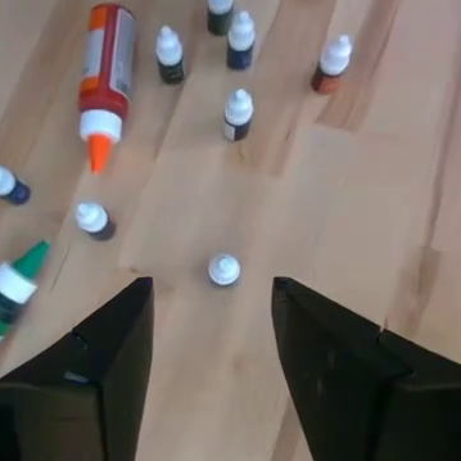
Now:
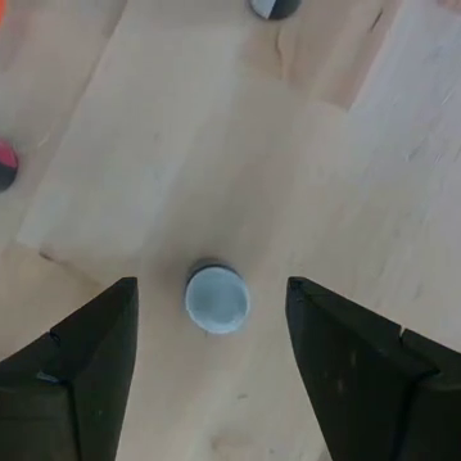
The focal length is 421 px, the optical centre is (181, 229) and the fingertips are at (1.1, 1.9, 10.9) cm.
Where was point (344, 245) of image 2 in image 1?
[290, 247]
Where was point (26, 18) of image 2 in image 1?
[116, 154]
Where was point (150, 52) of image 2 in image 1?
[177, 164]
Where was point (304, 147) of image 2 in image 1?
[261, 199]
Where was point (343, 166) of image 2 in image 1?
[282, 206]
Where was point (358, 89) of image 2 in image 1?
[284, 167]
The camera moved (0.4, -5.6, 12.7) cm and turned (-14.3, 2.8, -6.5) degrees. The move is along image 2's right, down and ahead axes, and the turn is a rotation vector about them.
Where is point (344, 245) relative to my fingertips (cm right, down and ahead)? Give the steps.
Match in image 1: (290, 247)
Lens distortion: small
Without the rotation = (290, 247) rotated by (14.3, -2.8, 6.5) degrees = (273, 153)
Disparity in y = 153 − 245 = -92 px
Pixels from centre = 153 − 229 = -76 px
Depth = (focal length × move down − pixels from centre × move ahead) ÷ disparity = (421 × (-5.6) − (-76) × 12.7) ÷ (-92) = (-2357.6 − (-965.2)) ÷ (-92) = -1392.4 ÷ (-92) = 15.1 cm
Right of the camera = (x − centre x) × depth ÷ focal length = (344 − 181) × 15.1 ÷ 421 = 5.8 cm
Down from the camera = (y − centre y) × depth ÷ focal length = (245 − 229) × 15.1 ÷ 421 = 0.6 cm
Offset = (right, down, depth) − fingertips = (5.8, 0.6, 15.1) − (1.1, 1.9, 10.9) = (4.7, -1.3, 4.2) cm
Between the fingers? no
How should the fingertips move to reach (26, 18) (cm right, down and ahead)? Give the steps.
Match in image 1: (116, 154)
Lens distortion: small
Without the rotation = (116, 154) rotated by (14.3, -2.8, 6.5) degrees = (104, 28)
Disparity in x = 104 − 26 = 78 px
Pixels from centre = 104 − 181 = -77 px
Depth = (focal length × move right − pixels from centre × move ahead) ÷ disparity = (421 × 0.4 − (-77) × 12.7) ÷ 78 = (168.4 − (-977.9)) ÷ 78 = 1146.3 ÷ 78 = 14.7 cm
Right of the camera ≈ -5.5 cm
Down from the camera ≈ -7.5 cm
Offset = (right, down, depth) − fingertips = (-5.5, -7.5, 14.7) − (1.1, 1.9, 10.9) = (-6.6, -9.4, 3.8) cm
Between the fingers? no
